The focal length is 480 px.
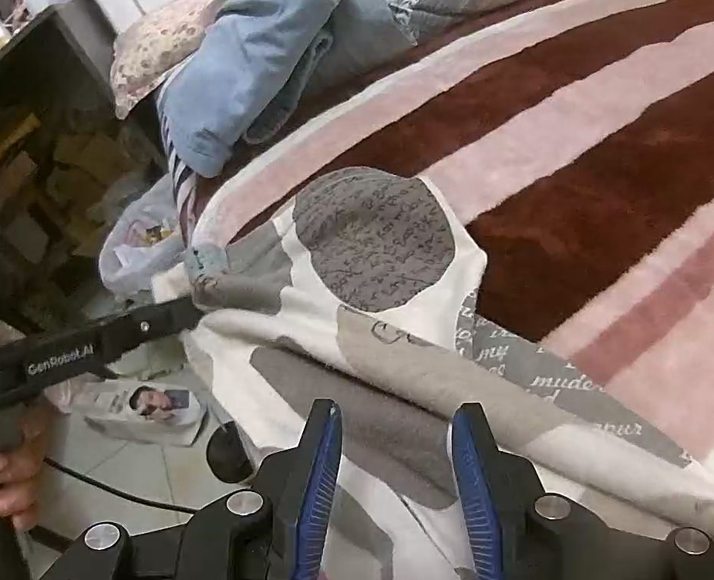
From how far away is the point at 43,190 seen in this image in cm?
105.3

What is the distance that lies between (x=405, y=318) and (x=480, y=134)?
140mm

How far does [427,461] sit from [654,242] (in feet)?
0.413

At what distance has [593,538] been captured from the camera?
65mm

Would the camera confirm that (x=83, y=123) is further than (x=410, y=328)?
Yes

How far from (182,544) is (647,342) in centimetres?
15.4

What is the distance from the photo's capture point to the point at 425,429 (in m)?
0.152

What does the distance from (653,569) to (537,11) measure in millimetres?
453

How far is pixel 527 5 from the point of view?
1.263ft

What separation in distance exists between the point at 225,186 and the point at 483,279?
0.258 meters

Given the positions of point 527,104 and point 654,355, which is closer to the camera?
point 654,355

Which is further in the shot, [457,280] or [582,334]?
[457,280]

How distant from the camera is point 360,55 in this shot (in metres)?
0.373

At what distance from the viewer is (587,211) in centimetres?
19.3

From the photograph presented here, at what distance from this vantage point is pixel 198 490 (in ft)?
2.539

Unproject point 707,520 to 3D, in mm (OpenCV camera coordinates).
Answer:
(91, 61, 88)

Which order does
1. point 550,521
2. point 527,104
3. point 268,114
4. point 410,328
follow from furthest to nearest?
point 268,114
point 527,104
point 410,328
point 550,521

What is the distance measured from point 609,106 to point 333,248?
0.589ft

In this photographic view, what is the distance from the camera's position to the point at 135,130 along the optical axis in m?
0.905

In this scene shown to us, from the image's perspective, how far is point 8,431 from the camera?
7.00 inches

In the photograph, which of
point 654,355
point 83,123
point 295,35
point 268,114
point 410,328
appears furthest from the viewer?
point 83,123

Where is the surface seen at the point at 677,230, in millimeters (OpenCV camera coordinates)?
(132, -25, 163)

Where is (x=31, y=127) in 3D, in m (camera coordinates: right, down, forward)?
(-0.821, -0.403, 0.932)
